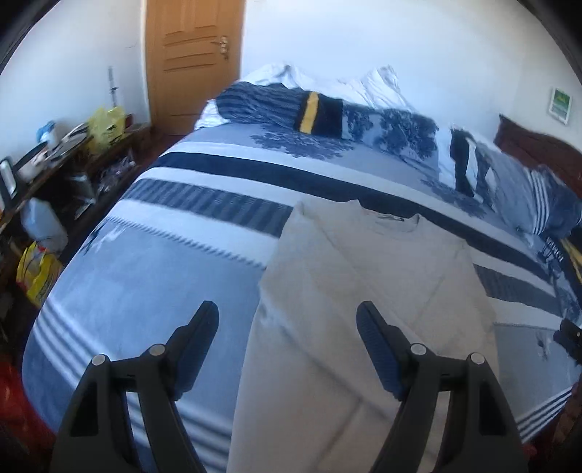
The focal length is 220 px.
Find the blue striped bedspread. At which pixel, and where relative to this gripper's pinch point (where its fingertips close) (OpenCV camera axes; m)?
(164, 277), offset (-0.201, 0.018, 0.190)

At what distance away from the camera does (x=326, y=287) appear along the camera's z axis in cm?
32.7

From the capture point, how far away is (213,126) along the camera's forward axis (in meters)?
0.792

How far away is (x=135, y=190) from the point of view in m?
0.480

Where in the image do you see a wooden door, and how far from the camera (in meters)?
(193, 62), 1.272 meters

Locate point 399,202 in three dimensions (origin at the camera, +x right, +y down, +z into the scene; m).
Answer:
(0.292, -0.109, 0.533)

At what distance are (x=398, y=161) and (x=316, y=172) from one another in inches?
14.87

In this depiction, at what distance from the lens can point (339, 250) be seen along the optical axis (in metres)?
0.388

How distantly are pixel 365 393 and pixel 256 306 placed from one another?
0.193 metres

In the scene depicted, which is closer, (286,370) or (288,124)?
(286,370)

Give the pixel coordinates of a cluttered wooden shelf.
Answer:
[73,153]

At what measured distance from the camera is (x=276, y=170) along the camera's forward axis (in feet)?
1.861

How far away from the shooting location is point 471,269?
37.5 centimetres

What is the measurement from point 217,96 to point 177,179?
0.449 m

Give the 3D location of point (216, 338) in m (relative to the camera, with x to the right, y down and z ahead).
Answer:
(-0.096, 0.126, 0.270)

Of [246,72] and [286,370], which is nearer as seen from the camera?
[286,370]

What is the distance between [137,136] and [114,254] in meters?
1.493

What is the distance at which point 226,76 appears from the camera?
1380mm

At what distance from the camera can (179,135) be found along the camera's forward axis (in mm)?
1762
